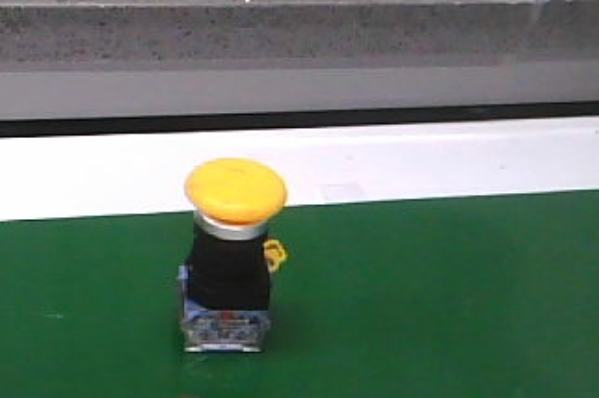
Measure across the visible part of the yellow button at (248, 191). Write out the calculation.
Real size ≈ 3.7 cm
Endpoints: (186, 191), (285, 191)
Size in the image = 285 - 186 = 99 px
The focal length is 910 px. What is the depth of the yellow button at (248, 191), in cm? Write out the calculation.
Distance = focal length · real size / size in the image = 910 · 3.7 / 99 = 34.0 cm
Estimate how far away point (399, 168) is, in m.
0.620
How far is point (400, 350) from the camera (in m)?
0.375
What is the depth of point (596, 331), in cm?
39.1
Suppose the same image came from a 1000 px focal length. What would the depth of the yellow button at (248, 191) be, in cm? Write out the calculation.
Distance = focal length · real size / size in the image = 1000 · 3.7 / 99 = 37.4 cm
